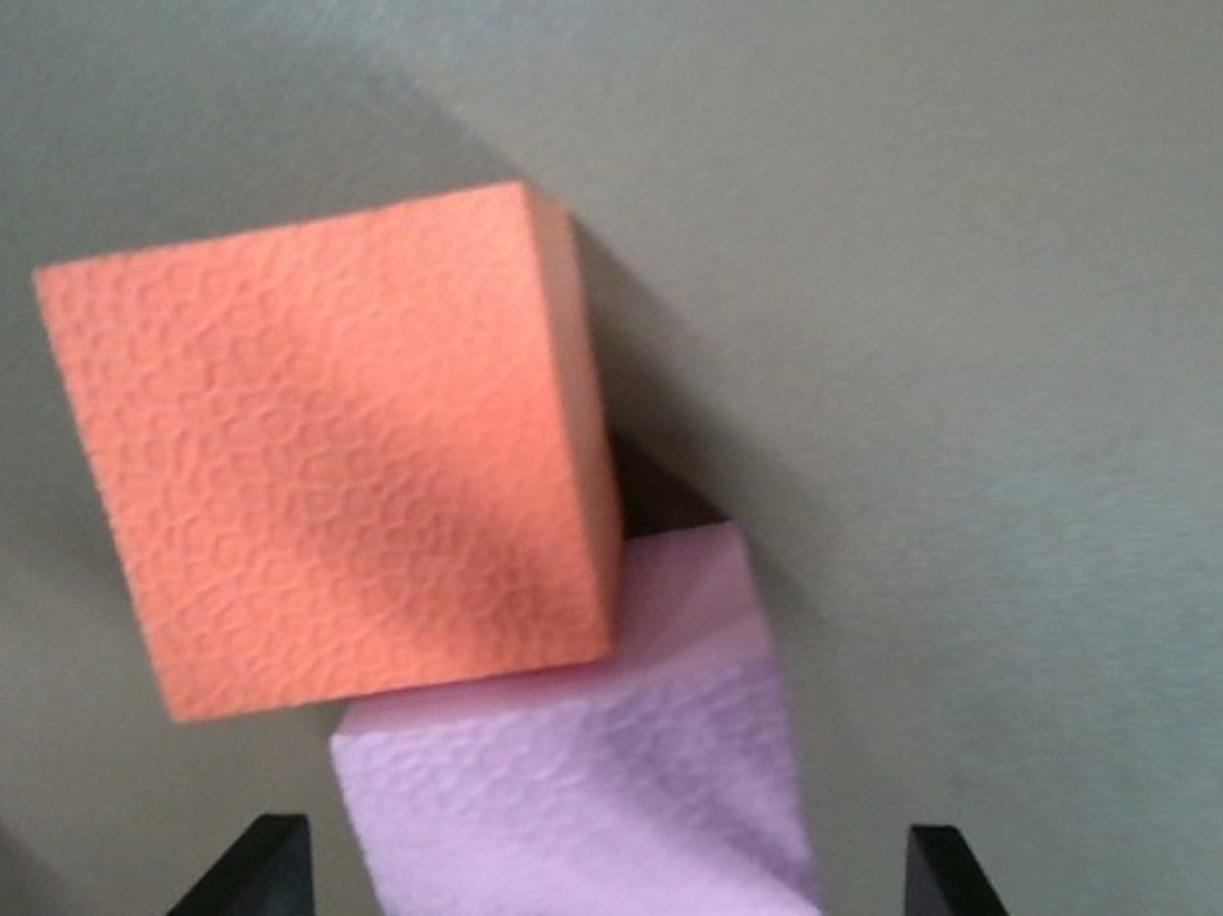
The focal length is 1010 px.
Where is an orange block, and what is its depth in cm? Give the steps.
Position in the image: (331, 485)
Endpoints: (298, 225), (383, 691)
Span in the image = sqrt((383 - 298)**2 + (691 - 225)**2) = 474 px
Real span ~ 5.8 cm
Distance from the camera = focal length * real span / span in the image = 1010 * 5.8 / 474 = 12.4 cm
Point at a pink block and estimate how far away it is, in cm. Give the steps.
Position in the image: (589, 873)
Endpoints: (364, 859), (796, 777)
Span in the image = sqrt((796 - 364)**2 + (859 - 777)**2) = 440 px
Real span ~ 5.9 cm
Distance from the camera = focal length * real span / span in the image = 1010 * 5.9 / 440 = 13.5 cm
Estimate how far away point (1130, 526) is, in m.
0.191
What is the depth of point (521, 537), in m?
0.124
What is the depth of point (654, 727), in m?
0.130
